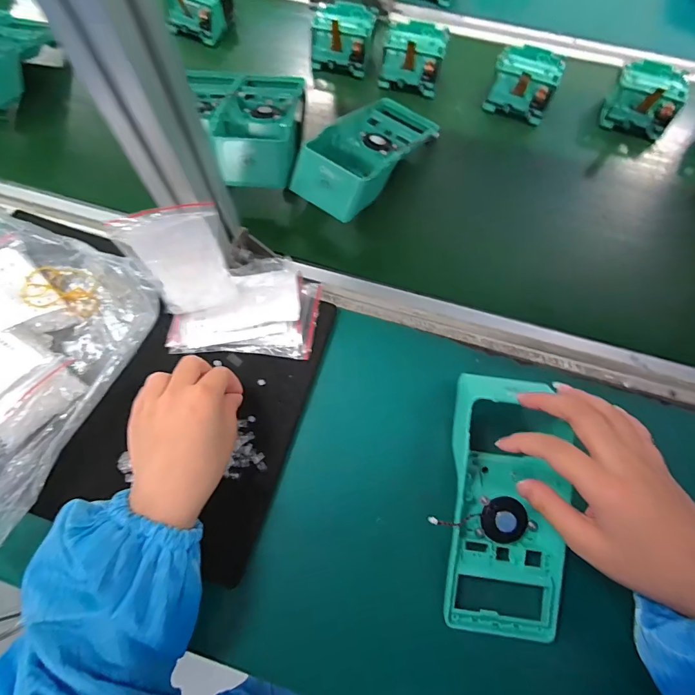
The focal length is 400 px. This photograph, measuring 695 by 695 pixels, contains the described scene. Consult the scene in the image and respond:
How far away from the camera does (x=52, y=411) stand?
33.0cm

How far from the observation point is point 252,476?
1.074ft

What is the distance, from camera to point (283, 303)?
36.9 centimetres

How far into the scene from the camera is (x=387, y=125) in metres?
0.47

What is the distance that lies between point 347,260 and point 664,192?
394 millimetres

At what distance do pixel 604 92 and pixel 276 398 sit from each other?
52.8cm

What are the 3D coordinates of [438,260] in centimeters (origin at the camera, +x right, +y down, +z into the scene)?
(11.8, -11.3, 52.0)

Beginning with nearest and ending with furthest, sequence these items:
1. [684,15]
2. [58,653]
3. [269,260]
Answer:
1. [58,653]
2. [269,260]
3. [684,15]

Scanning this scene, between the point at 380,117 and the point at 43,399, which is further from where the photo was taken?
the point at 380,117

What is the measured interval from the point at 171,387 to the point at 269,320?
110 millimetres

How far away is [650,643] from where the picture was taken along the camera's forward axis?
0.696ft

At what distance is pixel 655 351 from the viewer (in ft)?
1.47

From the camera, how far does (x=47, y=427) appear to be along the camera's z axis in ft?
1.07

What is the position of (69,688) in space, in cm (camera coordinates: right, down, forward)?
(-15.8, 19.5, 22.7)

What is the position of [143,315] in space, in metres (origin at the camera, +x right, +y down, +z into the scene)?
(-0.183, -0.029, 0.358)

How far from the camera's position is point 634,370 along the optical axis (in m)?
0.38

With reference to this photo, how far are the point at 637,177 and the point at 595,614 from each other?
469 mm

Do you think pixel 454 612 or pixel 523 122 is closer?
pixel 454 612

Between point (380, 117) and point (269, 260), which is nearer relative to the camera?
point (269, 260)

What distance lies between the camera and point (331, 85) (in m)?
0.55

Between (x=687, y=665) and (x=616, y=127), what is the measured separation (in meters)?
0.55

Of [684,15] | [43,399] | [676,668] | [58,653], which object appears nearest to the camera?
[676,668]

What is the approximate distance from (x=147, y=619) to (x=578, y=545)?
0.849 feet
